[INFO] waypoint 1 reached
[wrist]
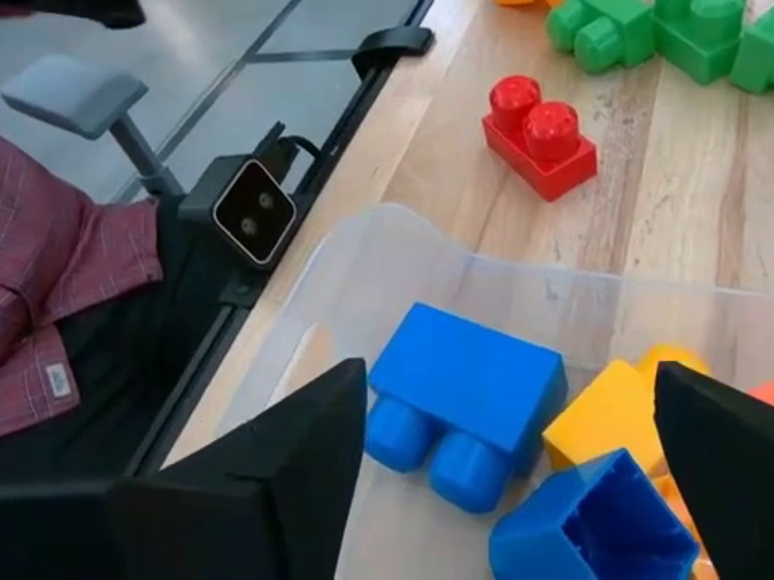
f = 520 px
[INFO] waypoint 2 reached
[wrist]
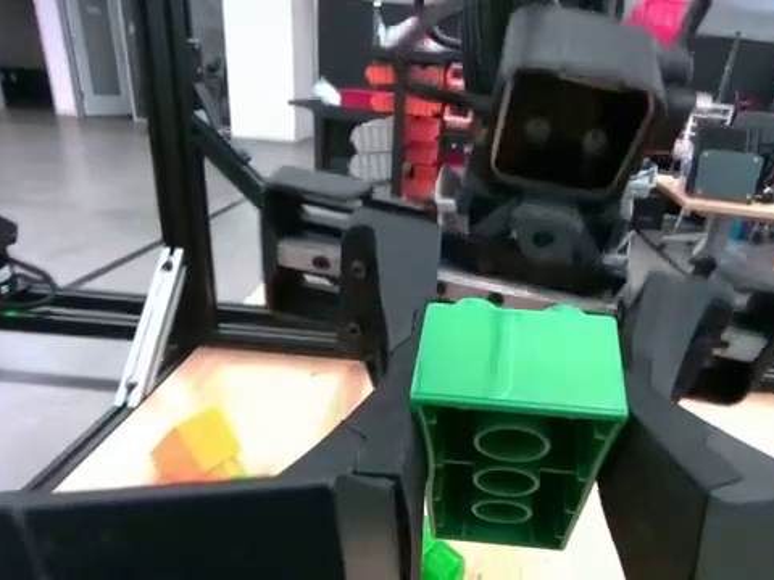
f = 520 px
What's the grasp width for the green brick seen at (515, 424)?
1.2 inches
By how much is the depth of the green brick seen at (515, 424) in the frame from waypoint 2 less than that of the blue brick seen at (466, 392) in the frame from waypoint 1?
4.0 inches
